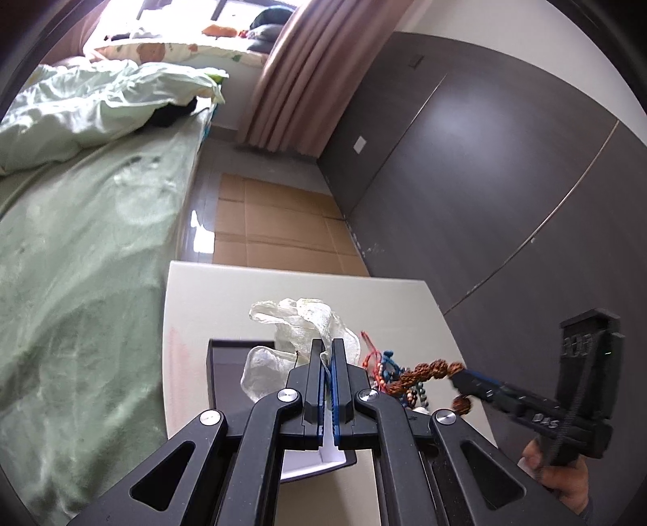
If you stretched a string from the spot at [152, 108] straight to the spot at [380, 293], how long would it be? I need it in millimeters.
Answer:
627 mm.
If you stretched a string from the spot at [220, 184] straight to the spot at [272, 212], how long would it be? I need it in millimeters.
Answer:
312 mm.
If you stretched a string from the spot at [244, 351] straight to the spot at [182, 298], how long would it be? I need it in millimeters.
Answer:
103 mm.
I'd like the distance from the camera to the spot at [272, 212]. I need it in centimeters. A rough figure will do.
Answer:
111 cm.
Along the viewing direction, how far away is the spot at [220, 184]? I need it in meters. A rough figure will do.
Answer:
1.08 m.
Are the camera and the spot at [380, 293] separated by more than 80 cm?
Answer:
No.
